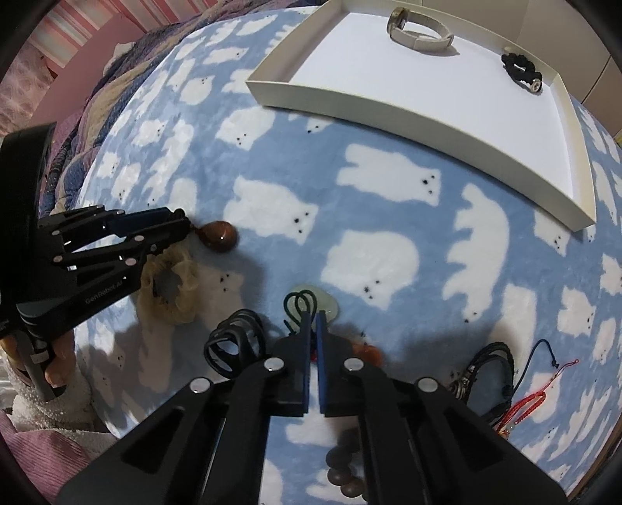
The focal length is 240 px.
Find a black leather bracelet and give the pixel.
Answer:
(490, 364)

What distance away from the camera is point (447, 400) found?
0.05 meters

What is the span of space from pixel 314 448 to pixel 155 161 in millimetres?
315

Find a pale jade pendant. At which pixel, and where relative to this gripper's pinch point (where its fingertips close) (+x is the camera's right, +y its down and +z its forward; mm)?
(331, 305), offset (12, -4, 23)

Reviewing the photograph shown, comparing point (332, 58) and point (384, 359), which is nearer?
point (384, 359)

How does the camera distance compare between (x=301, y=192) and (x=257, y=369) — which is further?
(x=301, y=192)

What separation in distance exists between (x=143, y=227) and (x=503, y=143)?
0.32 m

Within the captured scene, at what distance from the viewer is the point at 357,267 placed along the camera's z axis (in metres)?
0.15

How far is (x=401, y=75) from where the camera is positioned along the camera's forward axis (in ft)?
0.56

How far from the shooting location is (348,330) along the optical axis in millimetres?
148

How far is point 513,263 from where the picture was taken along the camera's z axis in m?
0.13

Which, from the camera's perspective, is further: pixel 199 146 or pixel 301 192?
pixel 199 146

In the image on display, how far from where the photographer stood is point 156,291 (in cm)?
17.8

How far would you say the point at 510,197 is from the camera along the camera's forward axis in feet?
0.45

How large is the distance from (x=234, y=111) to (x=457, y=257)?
23.6 centimetres

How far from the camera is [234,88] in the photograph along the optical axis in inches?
8.09

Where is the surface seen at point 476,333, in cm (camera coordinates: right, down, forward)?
(11.3, 5.4, 12.9)

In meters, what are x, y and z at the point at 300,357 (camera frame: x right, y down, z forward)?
(-0.004, 0.039, 0.085)

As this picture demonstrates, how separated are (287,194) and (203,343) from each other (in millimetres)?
133

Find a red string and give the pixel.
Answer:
[532,400]
